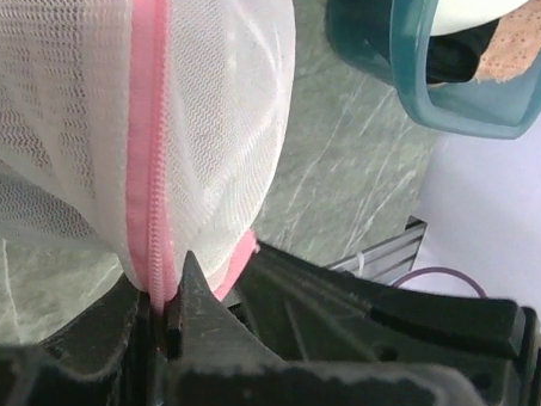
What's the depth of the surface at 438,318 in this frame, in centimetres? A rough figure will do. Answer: The camera is 22 cm from the surface at 438,318.
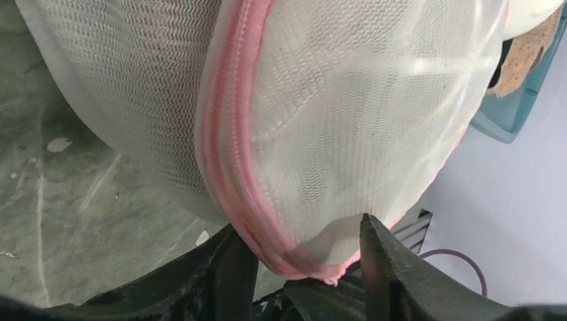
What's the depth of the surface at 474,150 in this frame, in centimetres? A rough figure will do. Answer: The camera is 60 cm from the surface at 474,150.
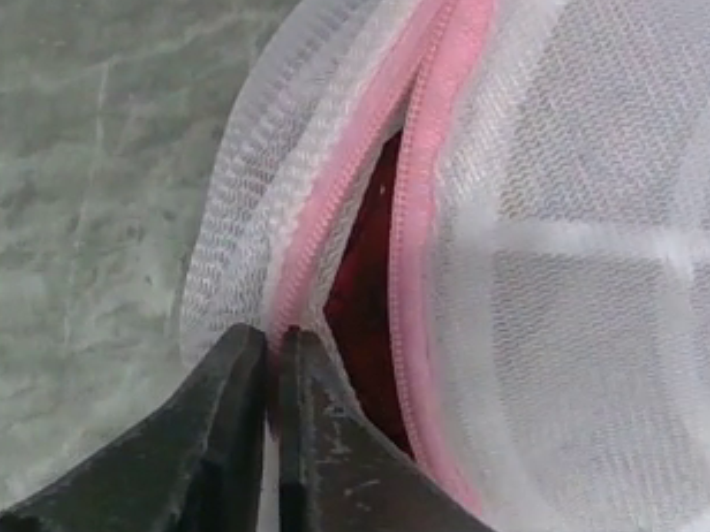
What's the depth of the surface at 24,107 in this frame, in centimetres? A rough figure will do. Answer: The camera is 21 cm from the surface at 24,107.
